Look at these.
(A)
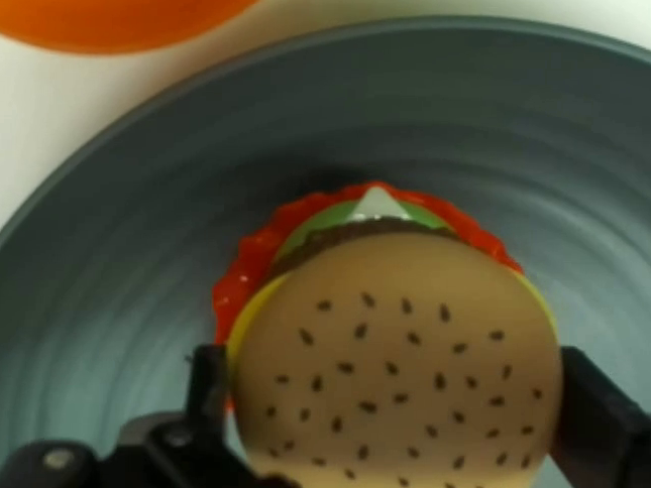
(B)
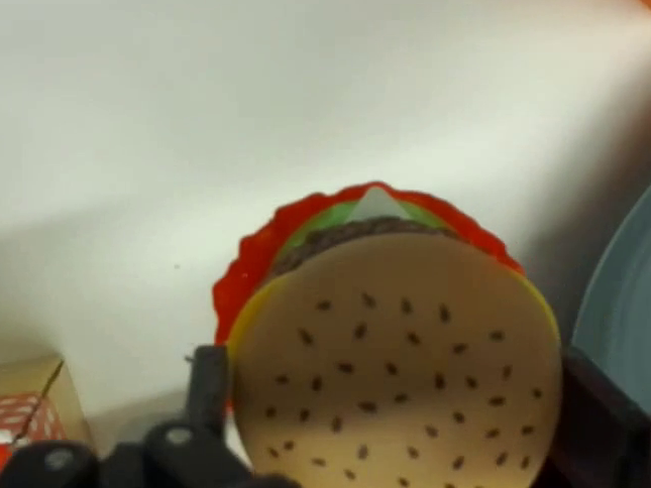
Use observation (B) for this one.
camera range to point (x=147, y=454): 11.4 cm
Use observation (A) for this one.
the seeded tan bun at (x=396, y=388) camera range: 13.7 cm
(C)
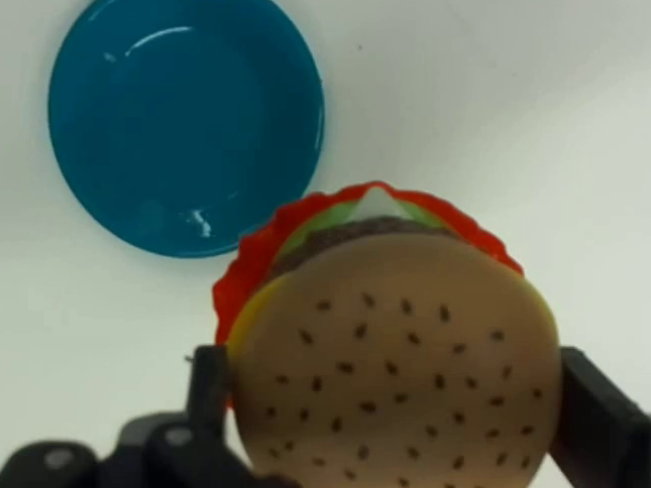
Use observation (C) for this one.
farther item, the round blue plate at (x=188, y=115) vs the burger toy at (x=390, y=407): the round blue plate
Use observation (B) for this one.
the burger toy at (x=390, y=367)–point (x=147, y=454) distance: 4.8 cm
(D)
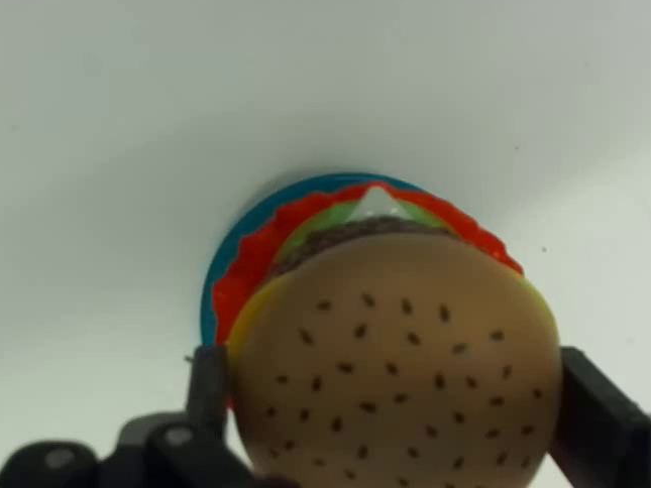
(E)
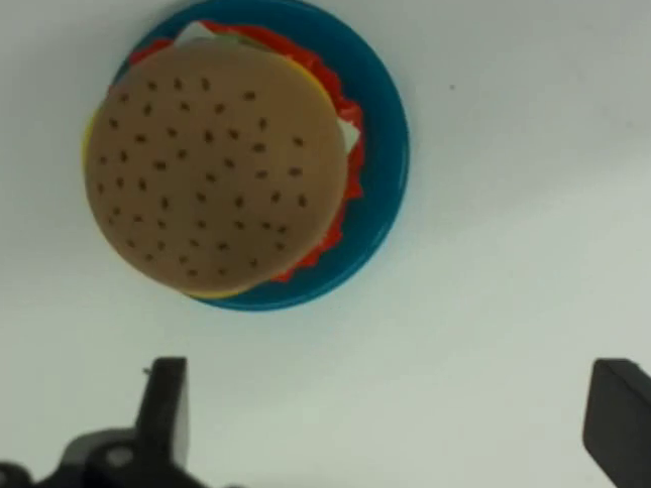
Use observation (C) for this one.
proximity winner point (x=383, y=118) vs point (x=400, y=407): point (x=400, y=407)
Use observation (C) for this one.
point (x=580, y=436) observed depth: 14.7 cm
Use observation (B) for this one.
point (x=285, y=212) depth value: 17.8 cm
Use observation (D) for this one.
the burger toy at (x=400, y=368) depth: 13.7 cm
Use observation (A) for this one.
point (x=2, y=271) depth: 16.1 cm
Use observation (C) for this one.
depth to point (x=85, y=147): 26.1 cm
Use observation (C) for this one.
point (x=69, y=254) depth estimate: 27.8 cm
